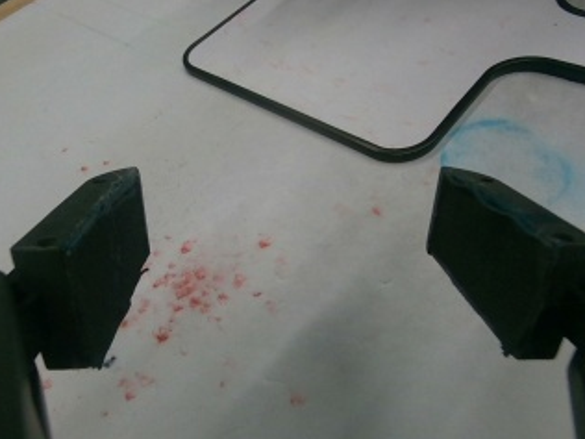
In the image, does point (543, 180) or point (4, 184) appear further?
point (4, 184)

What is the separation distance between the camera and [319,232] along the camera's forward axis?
15.6cm

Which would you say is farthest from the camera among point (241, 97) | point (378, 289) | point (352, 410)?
point (241, 97)

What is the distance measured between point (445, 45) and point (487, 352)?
5.85 inches

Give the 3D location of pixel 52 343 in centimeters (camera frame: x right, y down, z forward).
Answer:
(-4.7, 2.4, 7.6)

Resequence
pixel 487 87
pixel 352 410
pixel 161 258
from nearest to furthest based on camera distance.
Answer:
pixel 352 410, pixel 161 258, pixel 487 87

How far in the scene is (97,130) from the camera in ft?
0.70

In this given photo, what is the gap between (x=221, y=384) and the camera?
129 millimetres

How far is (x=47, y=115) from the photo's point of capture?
9.10 inches

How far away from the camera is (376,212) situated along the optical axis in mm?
157

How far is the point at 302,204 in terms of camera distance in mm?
164

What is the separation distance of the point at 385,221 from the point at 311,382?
0.07 metres

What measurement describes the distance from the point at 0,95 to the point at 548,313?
0.32 metres

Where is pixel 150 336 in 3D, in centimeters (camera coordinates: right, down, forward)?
(-5.1, 4.2, 14.1)

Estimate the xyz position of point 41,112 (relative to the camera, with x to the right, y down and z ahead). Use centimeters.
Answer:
(-15.3, -6.6, 23.5)

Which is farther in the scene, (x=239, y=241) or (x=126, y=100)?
(x=126, y=100)

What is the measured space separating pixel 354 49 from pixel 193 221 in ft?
0.41

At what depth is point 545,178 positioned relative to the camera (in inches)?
6.07

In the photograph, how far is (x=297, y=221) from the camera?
0.16 metres

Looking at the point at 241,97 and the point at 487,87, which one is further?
the point at 241,97

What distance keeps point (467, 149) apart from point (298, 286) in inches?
3.53

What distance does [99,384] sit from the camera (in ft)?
0.44

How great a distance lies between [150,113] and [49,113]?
0.07 metres
